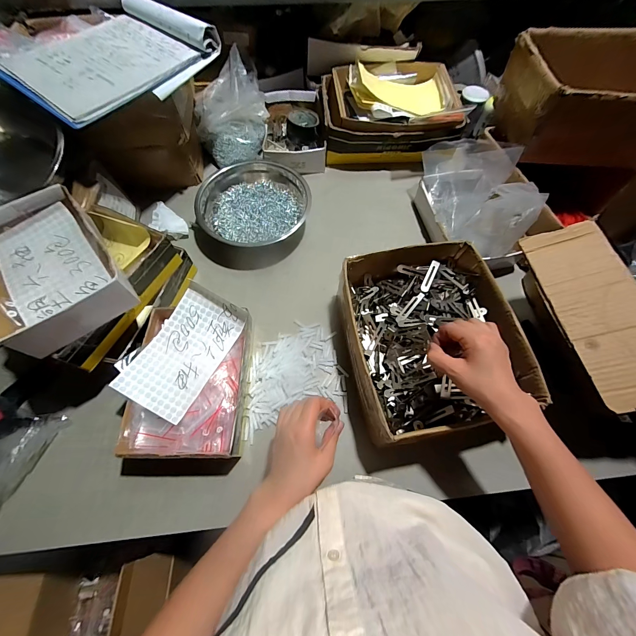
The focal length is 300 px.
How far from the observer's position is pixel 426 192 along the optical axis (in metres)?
0.672

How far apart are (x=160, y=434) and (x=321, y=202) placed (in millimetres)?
589

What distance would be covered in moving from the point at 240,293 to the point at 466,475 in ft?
1.762

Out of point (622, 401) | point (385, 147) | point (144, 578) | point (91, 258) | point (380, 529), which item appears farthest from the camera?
point (385, 147)

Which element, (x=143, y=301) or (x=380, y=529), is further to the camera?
(x=143, y=301)

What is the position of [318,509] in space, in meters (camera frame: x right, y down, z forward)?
(0.000, 0.210, 0.328)

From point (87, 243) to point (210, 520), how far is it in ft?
1.528

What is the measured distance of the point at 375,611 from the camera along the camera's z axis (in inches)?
8.55

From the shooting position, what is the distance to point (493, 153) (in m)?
0.587

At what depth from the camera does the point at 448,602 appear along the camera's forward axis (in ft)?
0.690

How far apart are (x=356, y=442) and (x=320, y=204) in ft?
1.758

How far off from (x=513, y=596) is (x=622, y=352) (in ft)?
1.109

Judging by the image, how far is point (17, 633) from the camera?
20.18 inches

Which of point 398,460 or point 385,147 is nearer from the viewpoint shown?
point 398,460

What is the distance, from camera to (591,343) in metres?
0.425

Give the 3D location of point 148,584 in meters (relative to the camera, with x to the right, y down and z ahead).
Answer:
(-0.284, 0.447, 0.499)

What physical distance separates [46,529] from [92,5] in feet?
3.210

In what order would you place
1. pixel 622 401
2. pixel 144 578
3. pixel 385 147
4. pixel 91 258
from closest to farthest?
pixel 622 401
pixel 91 258
pixel 144 578
pixel 385 147

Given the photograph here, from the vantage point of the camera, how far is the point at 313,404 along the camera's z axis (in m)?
0.393

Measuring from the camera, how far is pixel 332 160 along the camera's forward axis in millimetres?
777

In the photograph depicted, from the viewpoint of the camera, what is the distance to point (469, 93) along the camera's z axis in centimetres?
72.6

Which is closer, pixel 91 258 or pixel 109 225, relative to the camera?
pixel 91 258

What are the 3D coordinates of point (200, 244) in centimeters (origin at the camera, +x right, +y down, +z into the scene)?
(-27.5, -17.1, 69.7)
